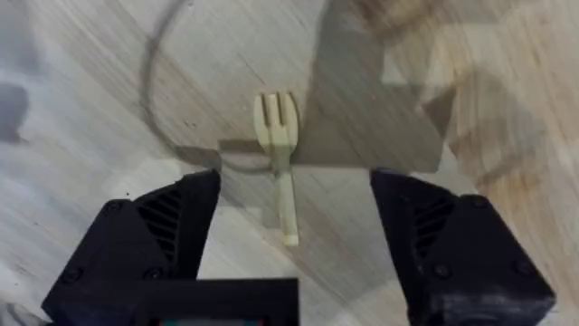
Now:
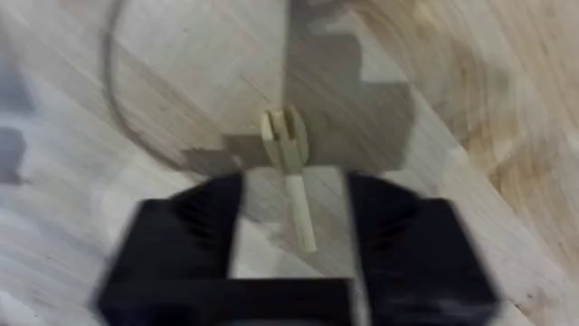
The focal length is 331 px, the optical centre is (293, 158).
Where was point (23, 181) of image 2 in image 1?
[21, 140]
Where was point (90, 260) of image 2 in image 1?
[76, 230]
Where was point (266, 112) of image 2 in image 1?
[259, 94]
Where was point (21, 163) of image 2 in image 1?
[22, 123]
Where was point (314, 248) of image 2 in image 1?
[295, 242]
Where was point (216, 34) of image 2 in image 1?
[219, 12]
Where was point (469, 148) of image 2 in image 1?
[457, 154]
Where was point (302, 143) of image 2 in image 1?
[292, 129]
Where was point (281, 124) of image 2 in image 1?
[273, 107]
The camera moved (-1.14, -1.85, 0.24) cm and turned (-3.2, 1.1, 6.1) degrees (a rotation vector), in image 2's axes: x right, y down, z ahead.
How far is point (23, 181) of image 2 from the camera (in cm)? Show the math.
Same point in image 1: (21, 140)
Lens distortion: small
With the camera's turn undone = (21, 140) rotated by (3.2, -1.1, -6.1) degrees = (8, 151)
Shift in y = 151 - 181 = -30 px
Pixels from centre = 151 - 158 = -7 px
Depth = (focal length * move down - pixels from centre * move ahead) / shift = (331 * (-1.85) - (-7) * 0.24) / (-30) = (-612.35 - (-1.68)) / (-30) = -610.67 / (-30) = 20.4 cm
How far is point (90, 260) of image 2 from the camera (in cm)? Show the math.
Same point in image 1: (76, 230)
Lens distortion: small
With the camera's turn undone = (76, 230) rotated by (3.2, -1.1, -6.1) degrees = (78, 235)
Shift in y = 235 - 260 = -25 px
Pixels from centre = 235 - 158 = 77 px
Depth = (focal length * move down - pixels from centre * move ahead) / shift = (331 * (-1.85) - 77 * 0.24) / (-25) = (-612.35 - 18.48) / (-25) = -630.83 / (-25) = 25.2 cm
